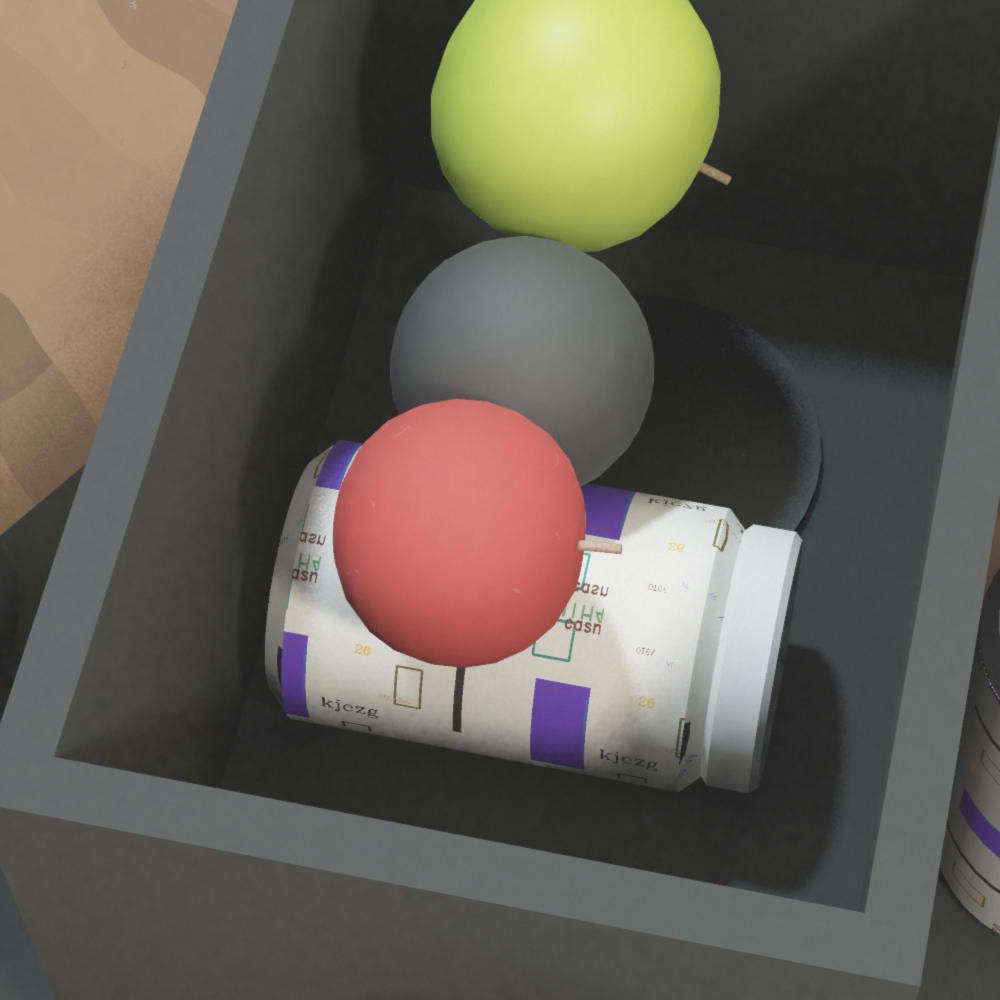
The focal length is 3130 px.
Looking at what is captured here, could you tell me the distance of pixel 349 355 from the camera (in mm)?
910

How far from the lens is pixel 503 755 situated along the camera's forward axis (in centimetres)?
81.3

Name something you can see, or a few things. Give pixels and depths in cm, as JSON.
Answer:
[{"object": "jar", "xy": [595, 685], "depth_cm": 78.5}]

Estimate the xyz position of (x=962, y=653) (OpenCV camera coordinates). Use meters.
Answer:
(0.099, 0.033, 0.670)

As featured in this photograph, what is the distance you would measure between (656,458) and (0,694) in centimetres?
19.4

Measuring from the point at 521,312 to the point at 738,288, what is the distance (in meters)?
0.170

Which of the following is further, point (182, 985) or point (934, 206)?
point (934, 206)

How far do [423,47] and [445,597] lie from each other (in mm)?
221

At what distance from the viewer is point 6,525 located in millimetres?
890

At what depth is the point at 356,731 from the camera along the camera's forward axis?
850 millimetres

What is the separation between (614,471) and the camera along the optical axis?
2.899 feet

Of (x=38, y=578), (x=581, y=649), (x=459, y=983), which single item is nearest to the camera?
(x=459, y=983)

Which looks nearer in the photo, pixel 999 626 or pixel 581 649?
pixel 999 626

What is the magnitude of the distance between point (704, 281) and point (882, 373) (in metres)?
0.060

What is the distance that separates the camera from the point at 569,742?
0.797 meters

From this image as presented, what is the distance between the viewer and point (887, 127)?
0.864 m

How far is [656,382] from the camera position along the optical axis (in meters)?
0.898

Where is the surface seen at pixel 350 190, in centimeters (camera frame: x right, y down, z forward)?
(-4.2, -8.6, 87.5)
